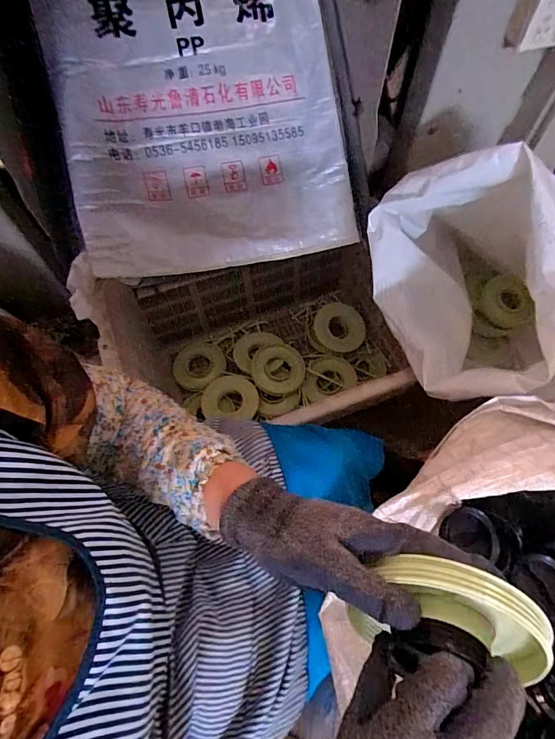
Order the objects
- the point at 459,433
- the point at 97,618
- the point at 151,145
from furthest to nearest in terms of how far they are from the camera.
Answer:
the point at 151,145 > the point at 459,433 > the point at 97,618

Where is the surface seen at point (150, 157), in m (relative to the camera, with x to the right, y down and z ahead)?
(-0.254, -0.423, 0.821)

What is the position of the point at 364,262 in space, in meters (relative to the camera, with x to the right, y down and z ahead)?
(0.196, -0.243, 0.930)

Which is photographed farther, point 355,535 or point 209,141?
point 209,141

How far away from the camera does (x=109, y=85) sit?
778mm

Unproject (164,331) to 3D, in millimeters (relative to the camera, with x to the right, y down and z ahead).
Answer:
(-269, -92, 977)

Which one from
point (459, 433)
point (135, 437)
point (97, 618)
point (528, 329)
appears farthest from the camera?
point (528, 329)

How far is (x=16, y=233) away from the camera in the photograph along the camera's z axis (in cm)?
75.0

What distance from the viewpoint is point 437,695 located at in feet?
0.725

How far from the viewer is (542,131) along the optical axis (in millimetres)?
754

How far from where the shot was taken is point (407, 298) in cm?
72.1

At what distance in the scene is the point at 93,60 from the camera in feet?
2.506

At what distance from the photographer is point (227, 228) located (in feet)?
2.785

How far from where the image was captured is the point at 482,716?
0.218 m

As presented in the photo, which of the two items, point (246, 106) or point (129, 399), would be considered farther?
point (246, 106)

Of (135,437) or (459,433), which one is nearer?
(135,437)

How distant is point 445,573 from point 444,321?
0.545 meters

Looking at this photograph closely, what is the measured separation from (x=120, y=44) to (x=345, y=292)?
67.1 centimetres

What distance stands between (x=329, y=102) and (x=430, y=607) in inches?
34.08

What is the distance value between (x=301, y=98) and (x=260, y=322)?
487mm

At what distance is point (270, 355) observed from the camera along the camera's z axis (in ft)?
3.193

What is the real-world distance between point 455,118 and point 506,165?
0.223m

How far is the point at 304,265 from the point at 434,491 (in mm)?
623
